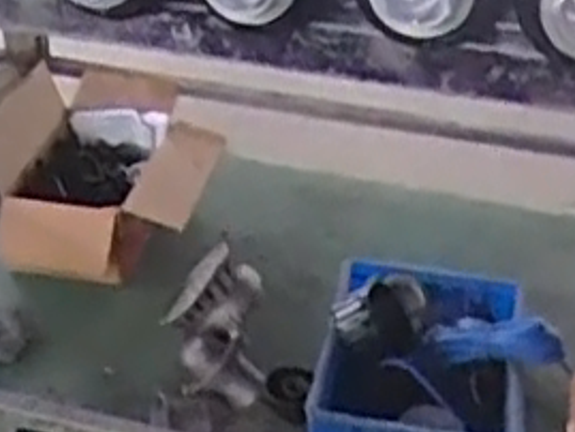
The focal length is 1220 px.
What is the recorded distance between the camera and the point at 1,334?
2074mm

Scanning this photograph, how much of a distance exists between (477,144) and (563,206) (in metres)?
0.229

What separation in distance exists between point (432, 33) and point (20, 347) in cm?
121.8

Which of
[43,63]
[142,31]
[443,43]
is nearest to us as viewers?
[443,43]

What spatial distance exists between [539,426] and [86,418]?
2.133 feet

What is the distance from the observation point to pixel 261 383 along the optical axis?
6.158 feet

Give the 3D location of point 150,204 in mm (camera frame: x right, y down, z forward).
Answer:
(-250, -22, 2220)

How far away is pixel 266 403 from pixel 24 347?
0.472 m

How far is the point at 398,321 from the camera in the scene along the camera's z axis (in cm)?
189.2

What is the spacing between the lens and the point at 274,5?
110.9 centimetres

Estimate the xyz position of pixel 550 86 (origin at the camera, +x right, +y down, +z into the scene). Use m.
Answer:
(0.241, -0.119, 1.119)

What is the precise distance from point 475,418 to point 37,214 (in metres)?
0.829

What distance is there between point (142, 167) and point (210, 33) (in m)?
1.145

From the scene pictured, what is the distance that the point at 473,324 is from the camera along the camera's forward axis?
1.935m

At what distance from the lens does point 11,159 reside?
2166 millimetres

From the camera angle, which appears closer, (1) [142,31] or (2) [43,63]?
(1) [142,31]

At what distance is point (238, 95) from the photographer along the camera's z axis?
2.517 metres

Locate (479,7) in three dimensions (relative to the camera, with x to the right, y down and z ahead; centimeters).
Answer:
(17.2, -18.7, 108.9)

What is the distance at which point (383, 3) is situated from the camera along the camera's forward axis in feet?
3.478

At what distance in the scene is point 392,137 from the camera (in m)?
2.631

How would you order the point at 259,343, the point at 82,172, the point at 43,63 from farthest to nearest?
1. the point at 43,63
2. the point at 82,172
3. the point at 259,343

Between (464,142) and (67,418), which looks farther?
(464,142)
